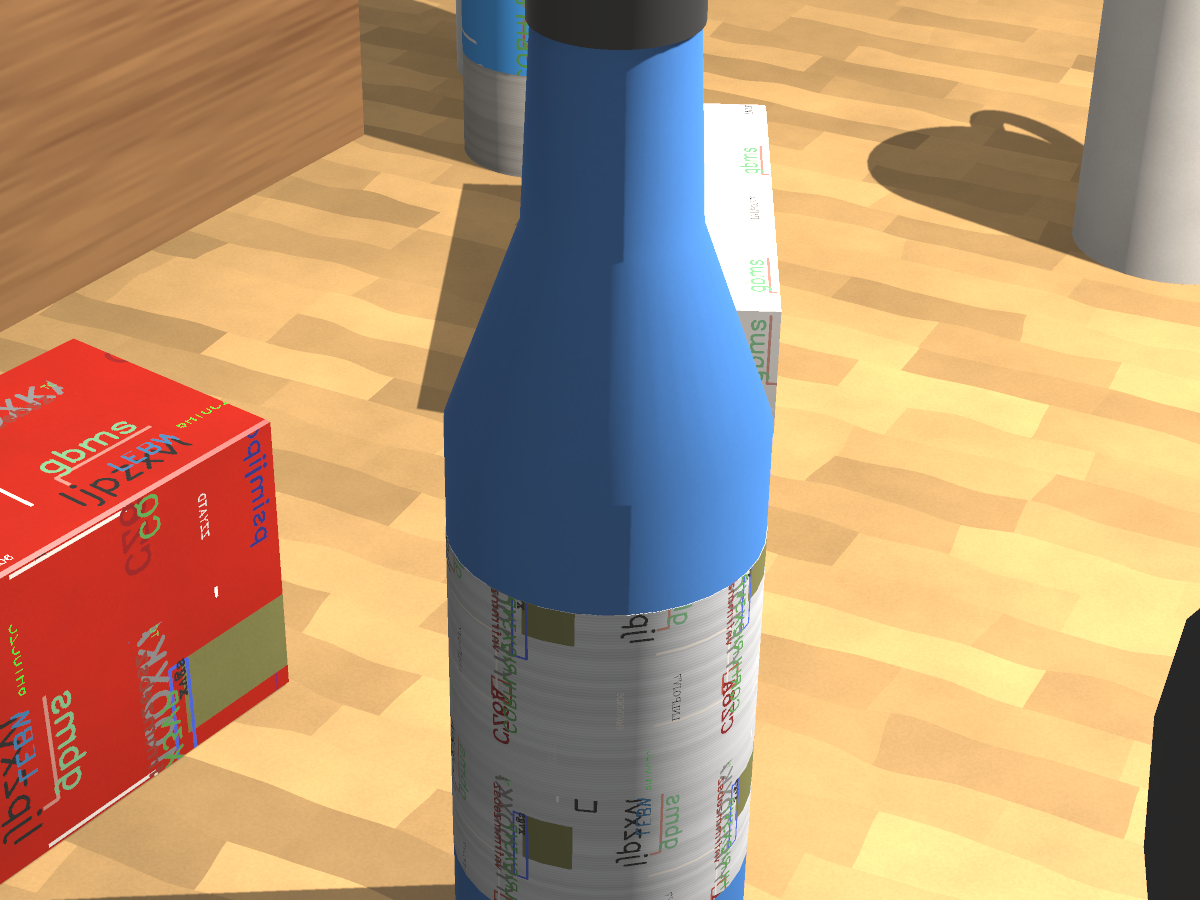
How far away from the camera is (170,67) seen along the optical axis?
2.478 ft

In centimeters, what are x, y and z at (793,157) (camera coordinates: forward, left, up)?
(85.0, -7.3, 11.1)

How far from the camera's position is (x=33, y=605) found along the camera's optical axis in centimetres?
47.9

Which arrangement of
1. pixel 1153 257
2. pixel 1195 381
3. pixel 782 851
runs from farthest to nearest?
pixel 1153 257, pixel 1195 381, pixel 782 851

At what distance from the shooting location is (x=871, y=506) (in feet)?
2.100

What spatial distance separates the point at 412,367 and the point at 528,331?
0.328 m

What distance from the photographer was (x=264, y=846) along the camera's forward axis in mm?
513

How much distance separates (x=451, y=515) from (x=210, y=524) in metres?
0.129

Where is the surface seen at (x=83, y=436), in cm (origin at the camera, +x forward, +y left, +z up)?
(51.7, 11.9, 0.3)

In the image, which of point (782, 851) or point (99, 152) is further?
point (99, 152)

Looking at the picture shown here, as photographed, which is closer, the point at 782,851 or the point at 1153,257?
the point at 782,851

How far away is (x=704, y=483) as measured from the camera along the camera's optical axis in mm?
387

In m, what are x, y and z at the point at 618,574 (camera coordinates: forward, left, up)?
(0.390, -0.003, -0.022)

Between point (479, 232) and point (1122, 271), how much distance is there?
0.223m

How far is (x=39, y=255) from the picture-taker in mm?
727

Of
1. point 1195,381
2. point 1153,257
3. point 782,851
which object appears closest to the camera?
point 782,851

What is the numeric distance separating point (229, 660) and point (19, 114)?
0.241 metres

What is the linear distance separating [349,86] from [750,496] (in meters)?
0.486

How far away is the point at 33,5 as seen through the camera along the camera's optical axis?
693 mm

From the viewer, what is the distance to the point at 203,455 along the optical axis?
510 millimetres

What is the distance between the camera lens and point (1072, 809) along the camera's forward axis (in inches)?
20.78

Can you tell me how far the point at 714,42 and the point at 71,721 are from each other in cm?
53.4

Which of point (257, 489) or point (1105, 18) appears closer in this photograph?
point (257, 489)
